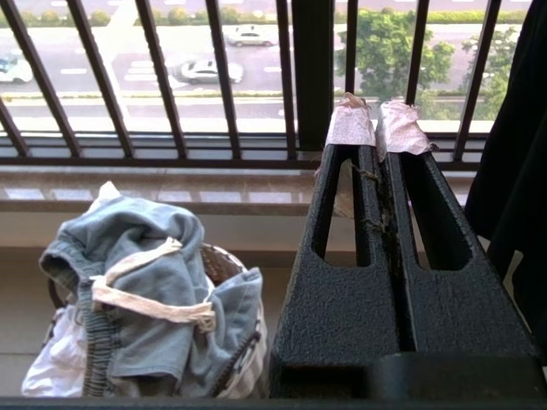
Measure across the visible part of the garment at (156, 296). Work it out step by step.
Physical size ≈ 29.3 cm
Opposite edges: (77, 295), (260, 298)
Size in the image = √((260 - 77)² + (298 - 295)²) = 183 px
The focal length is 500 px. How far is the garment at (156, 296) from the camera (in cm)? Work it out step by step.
Depth = focal length · physical size / size in the image = 500 · 29.3 / 183 = 80.1 cm
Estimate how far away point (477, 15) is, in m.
0.94
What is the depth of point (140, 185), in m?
1.20
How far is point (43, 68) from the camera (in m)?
1.03
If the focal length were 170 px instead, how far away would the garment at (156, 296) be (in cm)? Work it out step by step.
Depth = focal length · physical size / size in the image = 170 · 29.3 / 183 = 27.2 cm
